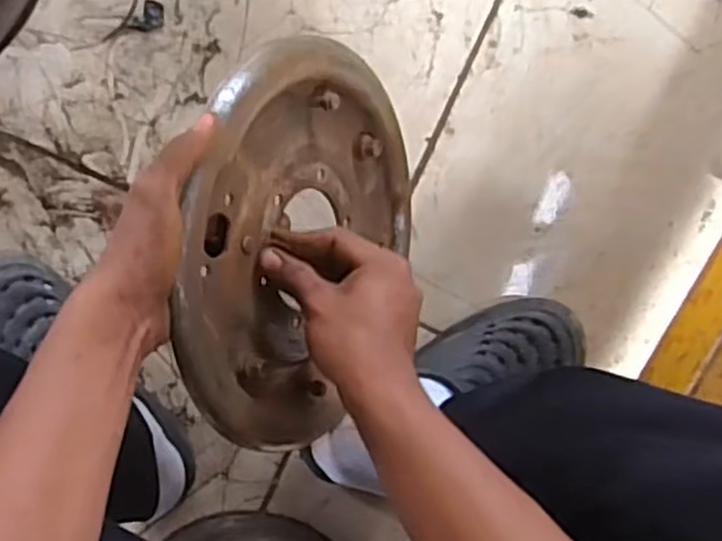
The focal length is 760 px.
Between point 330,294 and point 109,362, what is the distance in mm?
150

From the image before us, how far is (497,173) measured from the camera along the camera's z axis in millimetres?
731

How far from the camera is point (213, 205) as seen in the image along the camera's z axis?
47.4cm

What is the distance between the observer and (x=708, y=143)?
2.507 ft

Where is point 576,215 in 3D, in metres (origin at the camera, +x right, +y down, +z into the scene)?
(0.196, -0.051, 0.747)

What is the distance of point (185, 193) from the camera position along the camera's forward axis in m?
0.44

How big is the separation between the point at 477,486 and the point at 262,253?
20.7 centimetres

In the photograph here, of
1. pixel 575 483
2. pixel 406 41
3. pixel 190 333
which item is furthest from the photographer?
pixel 406 41

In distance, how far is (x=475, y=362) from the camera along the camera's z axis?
0.65m

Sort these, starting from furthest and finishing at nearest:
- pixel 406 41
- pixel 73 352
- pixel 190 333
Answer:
pixel 406 41 > pixel 190 333 > pixel 73 352

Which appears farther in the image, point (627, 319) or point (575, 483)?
point (627, 319)

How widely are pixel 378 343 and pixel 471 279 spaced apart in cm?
27.5

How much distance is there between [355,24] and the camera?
27.47 inches

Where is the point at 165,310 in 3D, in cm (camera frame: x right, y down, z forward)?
(-11.8, 2.4, 44.3)

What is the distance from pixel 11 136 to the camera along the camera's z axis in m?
0.65

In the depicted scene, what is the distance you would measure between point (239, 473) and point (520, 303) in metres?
0.30

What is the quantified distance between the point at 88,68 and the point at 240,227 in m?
0.27

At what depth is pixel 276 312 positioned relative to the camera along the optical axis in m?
0.55

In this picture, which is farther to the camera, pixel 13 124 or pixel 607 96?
pixel 607 96

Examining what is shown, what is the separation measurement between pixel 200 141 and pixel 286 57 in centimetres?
10.9

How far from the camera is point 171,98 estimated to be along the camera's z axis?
671mm

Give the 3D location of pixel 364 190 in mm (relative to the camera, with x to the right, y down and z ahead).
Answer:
(1, -67, 645)

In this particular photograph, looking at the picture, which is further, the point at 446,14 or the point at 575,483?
the point at 446,14
